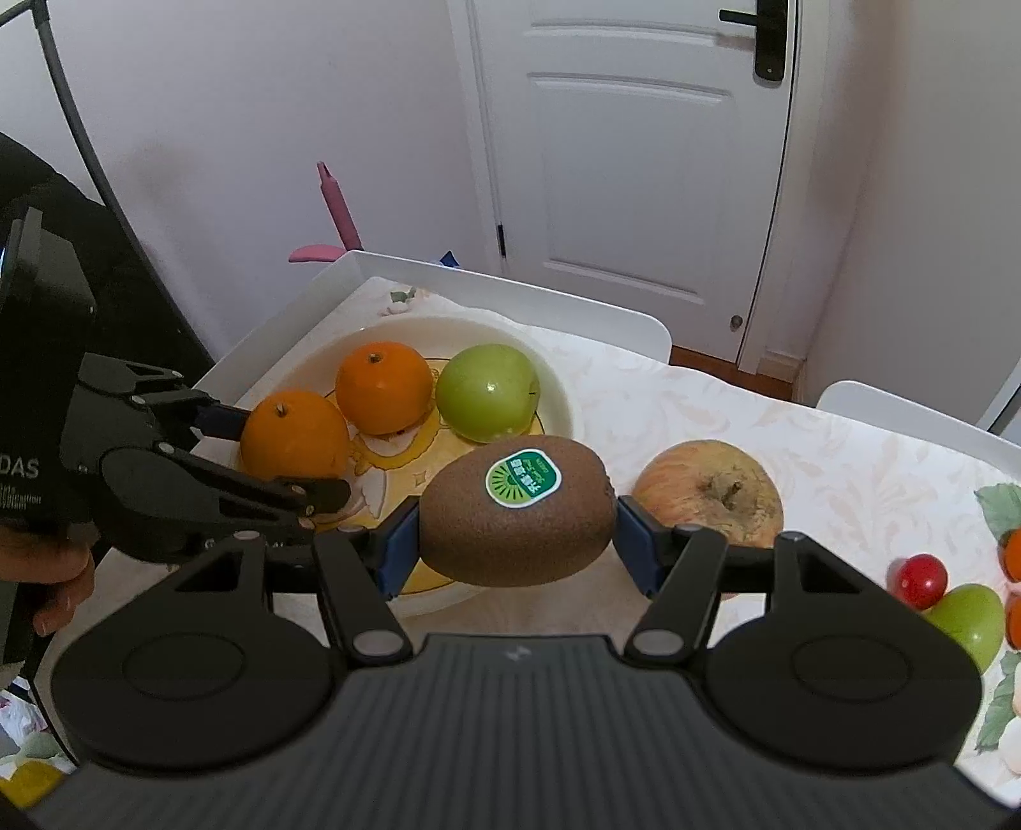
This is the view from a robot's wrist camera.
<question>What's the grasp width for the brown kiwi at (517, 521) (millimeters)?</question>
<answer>roughly 53 mm</answer>
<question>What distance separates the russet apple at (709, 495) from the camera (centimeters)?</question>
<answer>The russet apple at (709, 495) sits about 17 cm away.</answer>
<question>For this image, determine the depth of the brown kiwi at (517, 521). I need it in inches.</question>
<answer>About 5 in.</answer>
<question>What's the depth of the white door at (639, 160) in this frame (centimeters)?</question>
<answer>Depth: 103 cm.</answer>
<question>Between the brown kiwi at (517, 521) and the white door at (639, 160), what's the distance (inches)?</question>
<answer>Roughly 44 in.</answer>
